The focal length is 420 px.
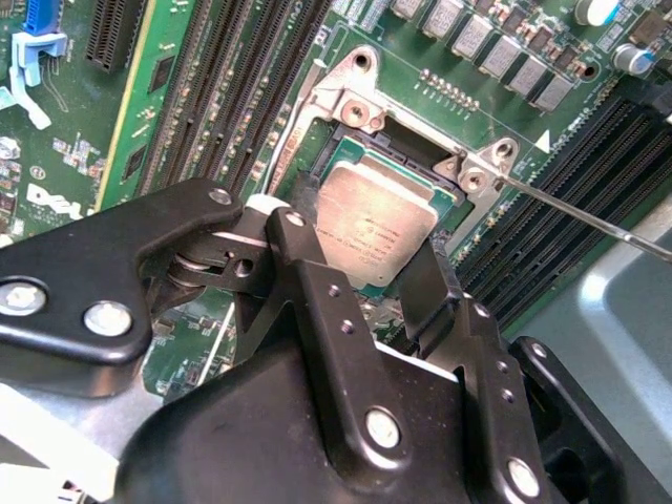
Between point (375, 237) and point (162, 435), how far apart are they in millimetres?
108

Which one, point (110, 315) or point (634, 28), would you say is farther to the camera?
point (634, 28)

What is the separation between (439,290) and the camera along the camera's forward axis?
12.6 centimetres

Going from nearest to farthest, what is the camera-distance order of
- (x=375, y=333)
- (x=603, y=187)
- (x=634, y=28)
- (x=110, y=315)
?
(x=110, y=315) → (x=634, y=28) → (x=603, y=187) → (x=375, y=333)

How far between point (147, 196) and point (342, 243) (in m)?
0.07

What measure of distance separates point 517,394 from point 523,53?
93 mm

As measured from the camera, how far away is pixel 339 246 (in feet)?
0.50

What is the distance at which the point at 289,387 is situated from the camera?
6.6cm

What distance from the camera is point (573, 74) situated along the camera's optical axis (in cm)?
12.6

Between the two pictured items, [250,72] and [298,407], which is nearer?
[298,407]

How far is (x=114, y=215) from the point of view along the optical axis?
79 millimetres

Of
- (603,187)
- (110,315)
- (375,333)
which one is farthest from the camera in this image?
(375,333)

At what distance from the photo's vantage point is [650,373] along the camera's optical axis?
13.3cm

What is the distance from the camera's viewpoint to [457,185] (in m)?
0.14

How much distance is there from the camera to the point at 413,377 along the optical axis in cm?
8.4

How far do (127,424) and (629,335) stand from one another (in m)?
0.16

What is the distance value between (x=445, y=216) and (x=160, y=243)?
10.3 cm

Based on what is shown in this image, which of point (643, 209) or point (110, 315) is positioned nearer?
point (110, 315)

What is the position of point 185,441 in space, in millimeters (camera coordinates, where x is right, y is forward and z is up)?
(-19, 51, -24)

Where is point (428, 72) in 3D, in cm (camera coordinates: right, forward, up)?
(2.9, 12.7, 5.4)

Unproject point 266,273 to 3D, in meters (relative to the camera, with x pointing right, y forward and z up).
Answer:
(-0.018, 0.110, -0.006)

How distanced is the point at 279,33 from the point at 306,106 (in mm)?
22

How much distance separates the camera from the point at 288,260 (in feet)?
0.31
